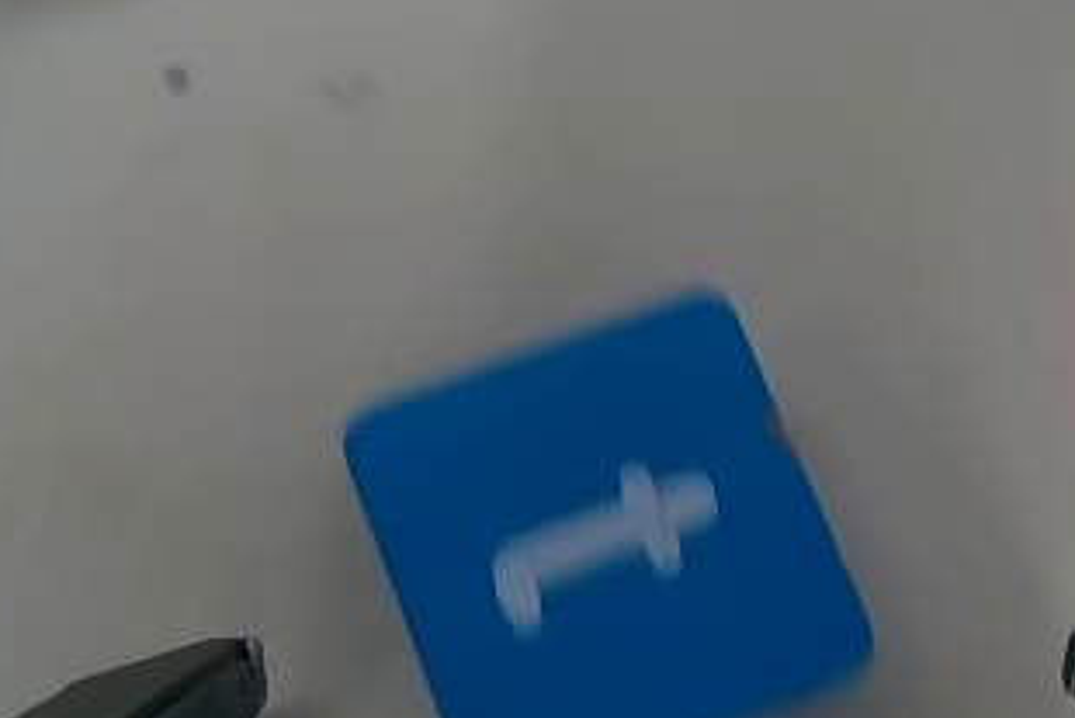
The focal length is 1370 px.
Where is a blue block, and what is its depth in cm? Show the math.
Pixel: (605, 535)
Endpoints: (406, 621), (803, 474)
Size in the image = √((803 - 406)² + (621 - 474)²) = 423 px
Real size ≈ 3.4 cm
Depth = focal length · real size / size in the image = 1370 · 3.4 / 423 = 11.0 cm
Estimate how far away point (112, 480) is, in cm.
12.7
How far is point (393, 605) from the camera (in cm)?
12.2
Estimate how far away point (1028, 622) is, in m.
0.122
